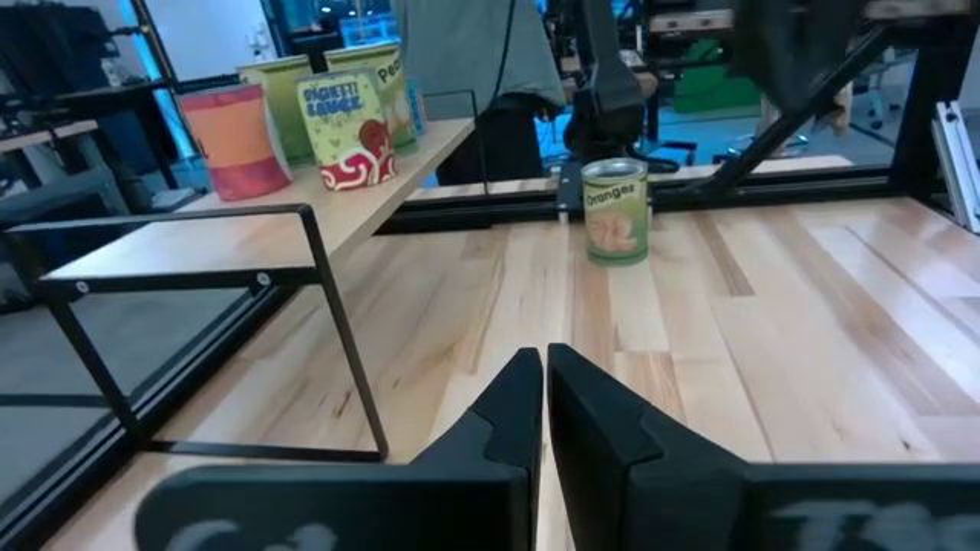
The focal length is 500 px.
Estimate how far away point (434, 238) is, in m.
0.668
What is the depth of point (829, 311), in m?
0.415
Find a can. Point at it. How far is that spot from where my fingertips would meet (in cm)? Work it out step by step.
Where the fingertips would meet: pixel (541, 366), depth ≈ 11.0 cm
Can: pixel (614, 176), depth ≈ 50.3 cm
Ahead = object depth - fingertip depth = 50.3 - 11.0 = 39.3 cm
Right of the fingertips ≈ 11.1 cm
Down from the fingertips ≈ -12.4 cm
Distance = √(ahead² + right² + down²) = √(39.3² + 11.1² + (-12.4)²) = 42.7 cm
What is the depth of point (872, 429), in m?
0.305
